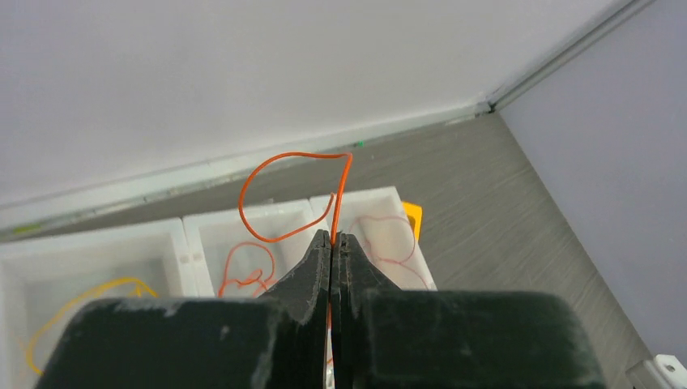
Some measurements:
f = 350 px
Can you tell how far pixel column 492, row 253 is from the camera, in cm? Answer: 59.0 cm.
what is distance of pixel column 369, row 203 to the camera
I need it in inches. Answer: 16.2 in.
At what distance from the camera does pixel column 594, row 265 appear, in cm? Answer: 74.5 cm.
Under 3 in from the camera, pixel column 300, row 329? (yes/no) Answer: Yes.
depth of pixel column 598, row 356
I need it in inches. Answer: 24.4 in.
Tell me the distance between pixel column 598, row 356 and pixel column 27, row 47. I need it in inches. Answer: 33.4 in.
